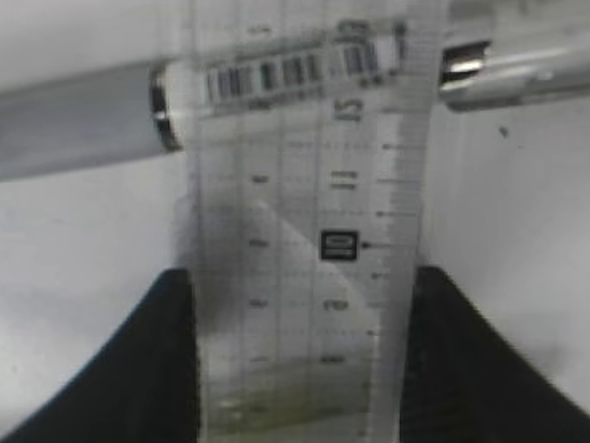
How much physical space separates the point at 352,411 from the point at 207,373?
24 mm

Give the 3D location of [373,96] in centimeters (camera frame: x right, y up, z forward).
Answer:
(1.0, 1.5, 9.5)

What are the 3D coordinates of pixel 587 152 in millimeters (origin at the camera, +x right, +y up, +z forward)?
(41, 10, 110)

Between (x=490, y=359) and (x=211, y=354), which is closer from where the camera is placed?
(x=490, y=359)

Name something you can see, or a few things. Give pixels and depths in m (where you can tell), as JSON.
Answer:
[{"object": "clear ruler", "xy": [318, 143]}, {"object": "pen", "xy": [269, 85], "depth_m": 0.094}]

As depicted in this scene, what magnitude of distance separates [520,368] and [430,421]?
0.019m

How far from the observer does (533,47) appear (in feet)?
0.303

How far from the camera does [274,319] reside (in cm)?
11.8

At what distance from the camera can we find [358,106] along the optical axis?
96mm

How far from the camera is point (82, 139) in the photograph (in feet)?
0.325

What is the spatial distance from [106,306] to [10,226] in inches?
0.78

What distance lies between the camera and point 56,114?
99mm

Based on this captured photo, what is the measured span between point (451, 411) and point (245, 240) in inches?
1.38

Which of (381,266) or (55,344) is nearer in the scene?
(381,266)

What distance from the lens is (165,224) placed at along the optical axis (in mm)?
118

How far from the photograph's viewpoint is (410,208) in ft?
0.360

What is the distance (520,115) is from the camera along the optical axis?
107mm

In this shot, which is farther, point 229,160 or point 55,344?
point 55,344
